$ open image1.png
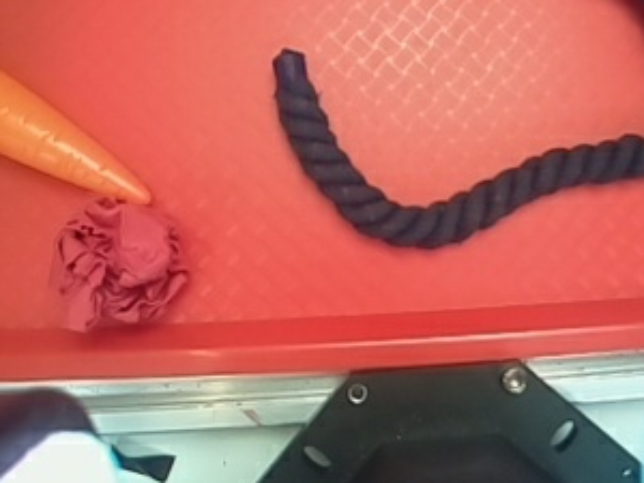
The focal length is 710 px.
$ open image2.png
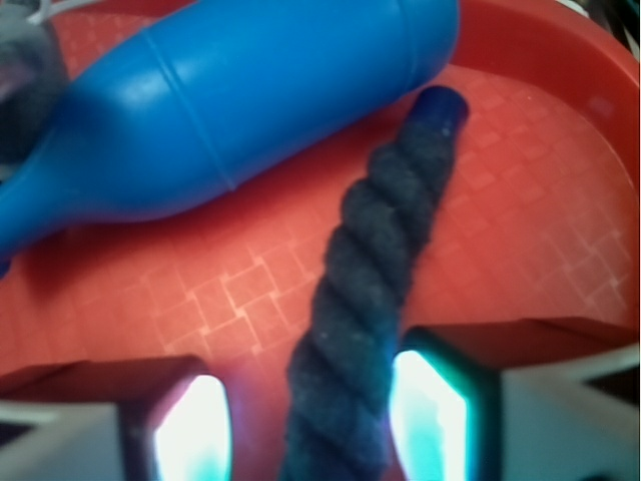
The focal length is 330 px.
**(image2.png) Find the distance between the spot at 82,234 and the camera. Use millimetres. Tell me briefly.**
Somewhere near 82 mm.

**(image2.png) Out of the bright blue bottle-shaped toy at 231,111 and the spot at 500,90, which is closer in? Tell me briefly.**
The bright blue bottle-shaped toy at 231,111, I think.

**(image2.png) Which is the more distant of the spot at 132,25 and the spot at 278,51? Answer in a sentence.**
That would be the spot at 132,25.

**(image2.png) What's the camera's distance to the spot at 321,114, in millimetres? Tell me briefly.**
70 mm.

